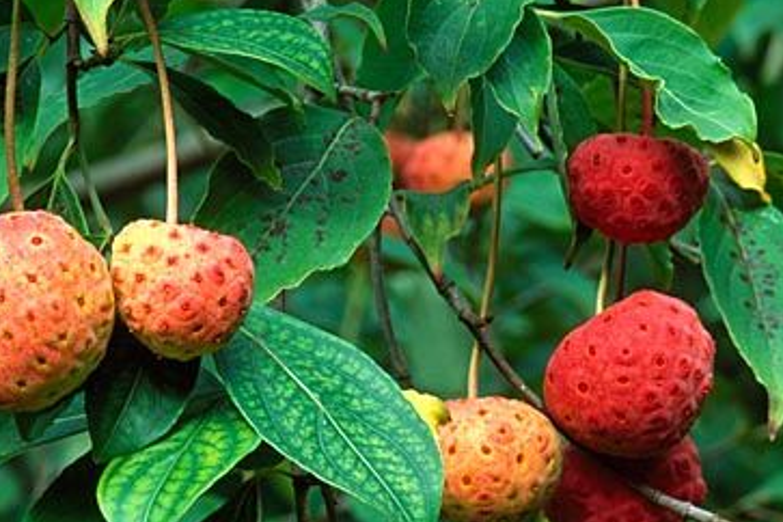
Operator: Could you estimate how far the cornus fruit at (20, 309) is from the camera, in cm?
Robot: Approximately 42.0 cm.
